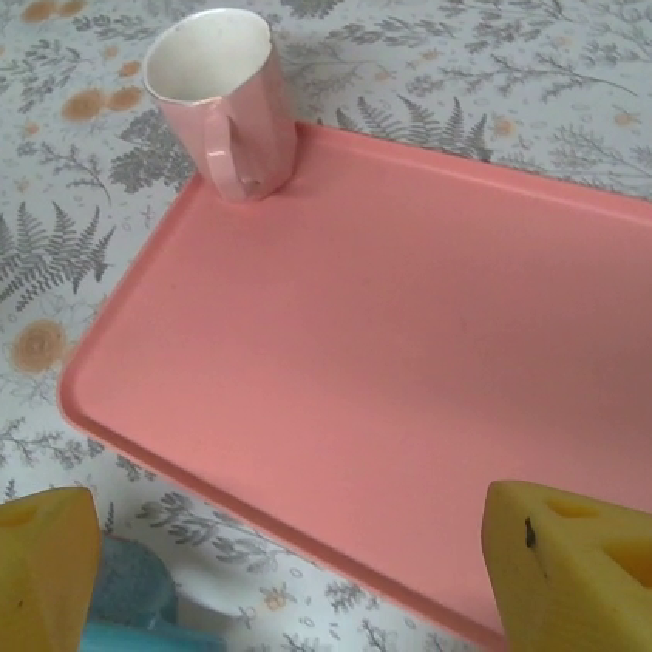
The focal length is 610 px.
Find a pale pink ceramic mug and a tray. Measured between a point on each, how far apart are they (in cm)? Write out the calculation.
Pale pink ceramic mug: pixel (213, 81), depth ≈ 40.2 cm
Tray: pixel (387, 337), depth ≈ 36.6 cm
Offset across the image ≈ 20.0 cm
Depth offset = 40.2 − 36.6 = 3.6 cm
Straight-line distance = √(offset across the image² + depth offset²) = √(20.0² + 3.6²) = 20.3 cm
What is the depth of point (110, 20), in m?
0.60
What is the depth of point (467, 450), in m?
0.32
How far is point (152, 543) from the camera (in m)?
0.34
